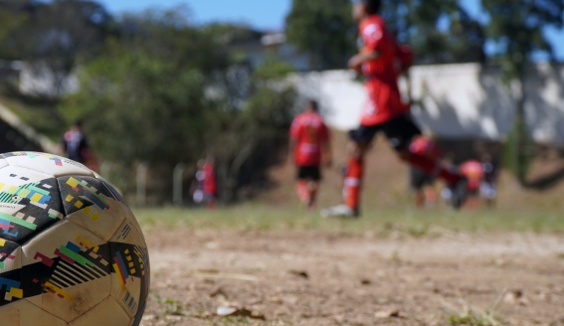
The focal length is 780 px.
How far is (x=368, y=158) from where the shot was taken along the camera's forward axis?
37.1 meters

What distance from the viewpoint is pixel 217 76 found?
42.3 meters

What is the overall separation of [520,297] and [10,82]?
4603 cm

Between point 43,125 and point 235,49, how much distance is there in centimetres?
1553

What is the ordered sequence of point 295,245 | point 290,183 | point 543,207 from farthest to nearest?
point 290,183 → point 543,207 → point 295,245

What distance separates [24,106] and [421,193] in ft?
90.2

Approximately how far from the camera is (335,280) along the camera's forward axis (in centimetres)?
561

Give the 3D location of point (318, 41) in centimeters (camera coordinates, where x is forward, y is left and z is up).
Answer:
(4192, -194, 648)

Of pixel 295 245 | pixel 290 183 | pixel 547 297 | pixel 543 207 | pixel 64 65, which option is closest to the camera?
pixel 547 297

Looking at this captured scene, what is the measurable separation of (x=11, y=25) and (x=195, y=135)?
51.1ft

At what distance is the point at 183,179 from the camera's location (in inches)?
1470

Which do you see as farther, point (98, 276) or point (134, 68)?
point (134, 68)

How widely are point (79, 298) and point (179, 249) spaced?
4.54 meters

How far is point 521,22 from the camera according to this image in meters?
36.4

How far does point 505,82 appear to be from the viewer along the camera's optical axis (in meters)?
36.8

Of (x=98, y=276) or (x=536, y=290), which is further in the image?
(x=536, y=290)

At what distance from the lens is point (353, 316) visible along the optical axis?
4.44 m

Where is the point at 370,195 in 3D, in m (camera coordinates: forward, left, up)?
(34.98, -3.92, -1.44)

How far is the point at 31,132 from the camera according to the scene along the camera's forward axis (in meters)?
37.5

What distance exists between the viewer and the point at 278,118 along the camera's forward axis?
41.4 meters

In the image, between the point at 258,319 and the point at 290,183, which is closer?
the point at 258,319

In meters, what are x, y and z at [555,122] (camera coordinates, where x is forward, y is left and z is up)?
(36.49, -12.47, 1.83)

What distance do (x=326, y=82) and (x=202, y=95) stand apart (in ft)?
27.8
